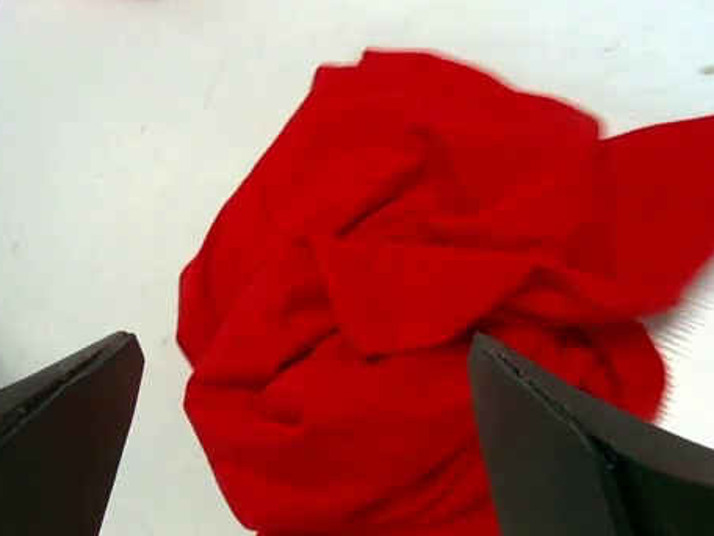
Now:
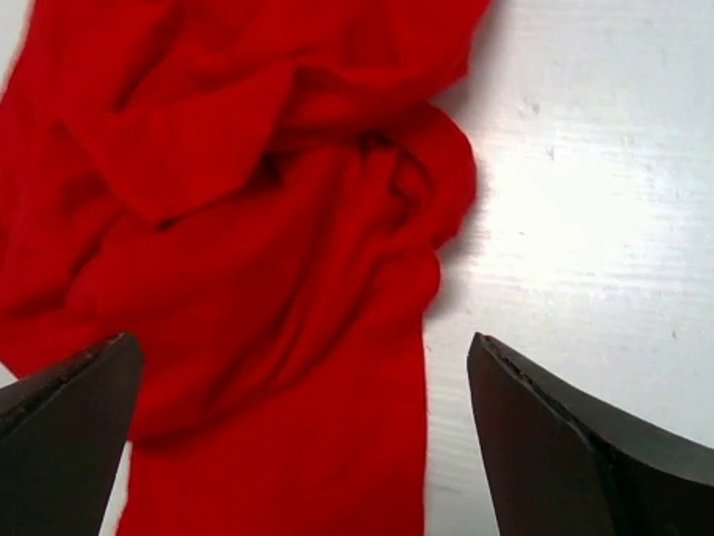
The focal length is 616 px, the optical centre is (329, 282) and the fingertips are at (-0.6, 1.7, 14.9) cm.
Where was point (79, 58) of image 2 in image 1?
[322, 177]
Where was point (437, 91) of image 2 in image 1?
[645, 313]
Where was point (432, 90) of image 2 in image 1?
[642, 311]
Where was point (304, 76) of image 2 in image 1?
[539, 275]
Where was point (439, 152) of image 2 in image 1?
[633, 366]
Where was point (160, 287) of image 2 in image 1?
[356, 413]
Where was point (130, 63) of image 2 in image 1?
[369, 197]
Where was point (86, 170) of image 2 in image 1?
[313, 283]
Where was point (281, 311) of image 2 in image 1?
[445, 460]
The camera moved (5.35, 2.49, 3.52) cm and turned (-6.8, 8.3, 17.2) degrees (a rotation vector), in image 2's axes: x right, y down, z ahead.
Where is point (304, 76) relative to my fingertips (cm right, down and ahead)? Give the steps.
In image 1: (539, 275)
Lens distortion: small
With the camera's turn undone = (539, 275) rotated by (6.8, -8.3, -17.2) degrees = (425, 156)
Disparity in x = 425 - 304 = 121 px
Pixels from centre = 425 - 329 = 96 px
Depth = (focal length * move right - pixels from centre * move ahead) / disparity = (616 * 5.35 - 96 * 3.52) / 121 = (3295.6 - 337.92) / 121 = 2957.68 / 121 = 24.4 cm
Right of the camera = (x - centre x) * depth / focal length = (304 - 329) * 24.4 / 616 = -1.0 cm
Down from the camera = (y - centre y) * depth / focal length = (76 - 282) * 24.4 / 616 = -8.2 cm
Offset = (right, down, depth) - fingertips = (-1.0, -8.2, 24.4) - (-0.6, 1.7, 14.9) = (-0.4, -9.9, 9.5) cm
Between the fingers? no
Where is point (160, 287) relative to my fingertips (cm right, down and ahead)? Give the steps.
In image 1: (356, 413)
Lens distortion: small
With the camera's turn undone = (356, 413) rotated by (6.8, -8.3, -17.2) degrees = (294, 339)
Disparity in x = 294 - 160 = 134 px
Pixels from centre = 294 - 329 = -35 px
Depth = (focal length * move right - pixels from centre * move ahead) / disparity = (616 * 5.35 - (-35) * 3.52) / 134 = (3295.6 - (-123.2)) / 134 = 3418.8 / 134 = 25.5 cm
Right of the camera = (x - centre x) * depth / focal length = (160 - 329) * 25.5 / 616 = -7.0 cm
Down from the camera = (y - centre y) * depth / focal length = (287 - 282) * 25.5 / 616 = 0.2 cm
Offset = (right, down, depth) - fingertips = (-7.0, 0.2, 25.5) - (-0.6, 1.7, 14.9) = (-6.4, -1.5, 10.6) cm
Between the fingers? no
